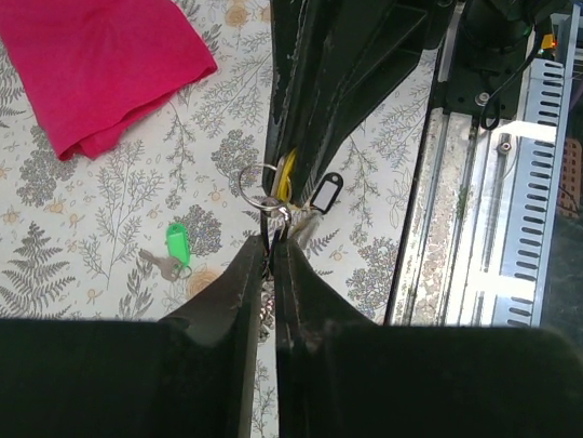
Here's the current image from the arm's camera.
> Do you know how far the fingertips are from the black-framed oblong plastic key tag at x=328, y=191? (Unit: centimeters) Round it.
Estimated at 29 centimeters.
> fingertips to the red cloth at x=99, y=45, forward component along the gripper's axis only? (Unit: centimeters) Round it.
About 37 centimeters along the axis.
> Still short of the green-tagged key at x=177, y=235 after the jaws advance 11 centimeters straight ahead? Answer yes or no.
Yes
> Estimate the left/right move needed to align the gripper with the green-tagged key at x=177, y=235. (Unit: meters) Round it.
Close to 0.10 meters left.
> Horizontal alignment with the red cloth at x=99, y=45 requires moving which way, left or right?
From what I can see, left.
